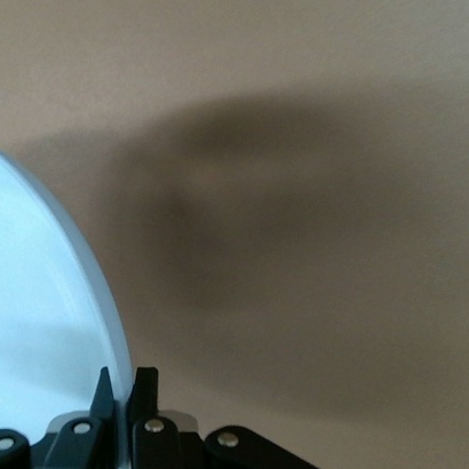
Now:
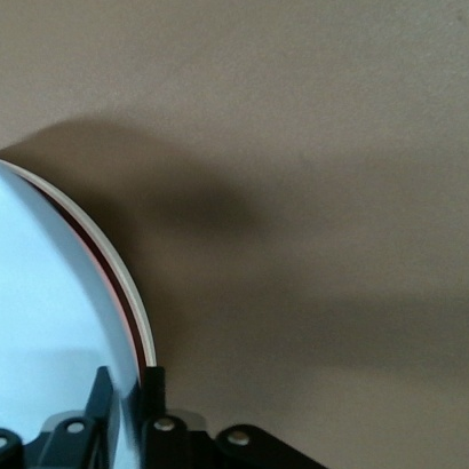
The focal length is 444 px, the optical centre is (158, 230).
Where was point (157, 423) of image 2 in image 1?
on the gripper
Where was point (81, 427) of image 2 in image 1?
on the gripper
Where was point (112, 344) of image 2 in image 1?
moved
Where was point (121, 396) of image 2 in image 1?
moved
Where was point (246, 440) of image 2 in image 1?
on the gripper
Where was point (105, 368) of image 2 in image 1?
on the gripper
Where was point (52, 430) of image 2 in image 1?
on the gripper
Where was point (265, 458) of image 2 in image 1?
on the gripper
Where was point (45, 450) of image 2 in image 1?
on the gripper
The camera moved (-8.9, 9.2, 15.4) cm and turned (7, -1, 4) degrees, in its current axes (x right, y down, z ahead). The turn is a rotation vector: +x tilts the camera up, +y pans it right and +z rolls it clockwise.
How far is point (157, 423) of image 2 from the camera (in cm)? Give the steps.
Same point in image 1: it moves with the camera, so can't triangulate
Depth ≈ 11.7 cm
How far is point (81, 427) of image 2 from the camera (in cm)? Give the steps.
Same point in image 1: it moves with the camera, so can't triangulate
Depth ≈ 11.7 cm
